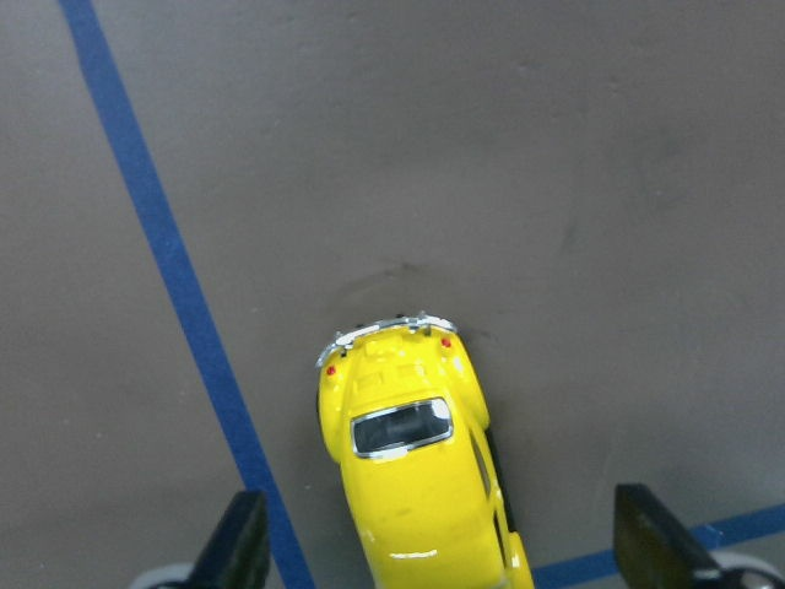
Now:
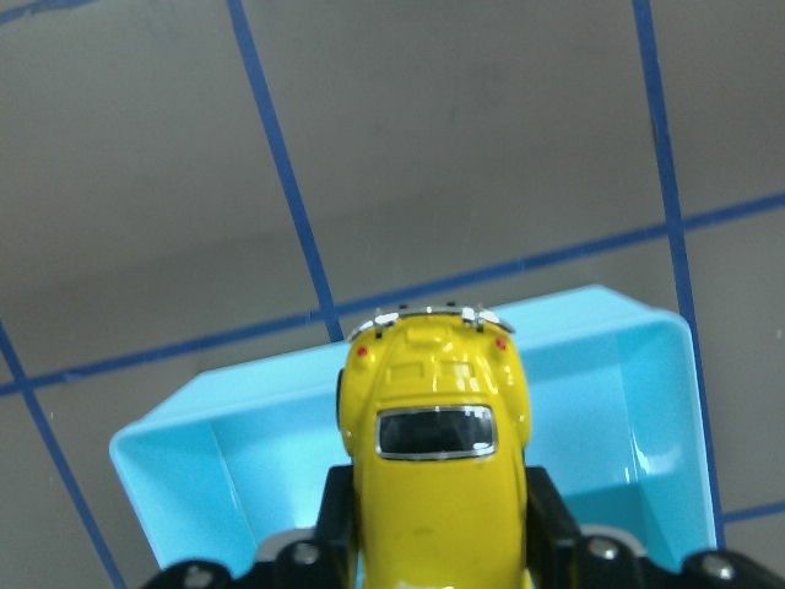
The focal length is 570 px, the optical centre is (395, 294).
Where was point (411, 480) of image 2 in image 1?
moved
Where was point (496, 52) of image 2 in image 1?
[668, 103]
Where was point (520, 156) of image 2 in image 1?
[717, 320]
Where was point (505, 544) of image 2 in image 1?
moved
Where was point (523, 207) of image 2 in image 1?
[719, 423]
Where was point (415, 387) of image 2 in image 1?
moved
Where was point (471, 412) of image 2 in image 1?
moved
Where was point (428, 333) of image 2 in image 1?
moved
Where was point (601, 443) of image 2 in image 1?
out of view
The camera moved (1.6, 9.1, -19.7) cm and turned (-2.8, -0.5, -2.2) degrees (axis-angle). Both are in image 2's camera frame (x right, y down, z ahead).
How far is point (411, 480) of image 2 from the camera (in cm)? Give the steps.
In image 1: it moved, so can't triangulate
Depth by eye ≈ 13.0 cm
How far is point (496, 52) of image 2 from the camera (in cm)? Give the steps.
In image 1: (668, 103)
Lens distortion: small
Corrected for the turn = (668, 103) rotated by (2.8, 0.5, 2.2) degrees = (687, 82)
Disparity in x = 687 − 496 = 191 px
Pixels from centre = 687 − 395 = 292 px
Depth = (focal length × move right − pixels from centre × move ahead) ÷ disparity = (570 × 1.6 − 292 × (-19.7)) ÷ 191 = (912 − (-5752.4)) ÷ 191 = 6664.4 ÷ 191 = 34.9 cm
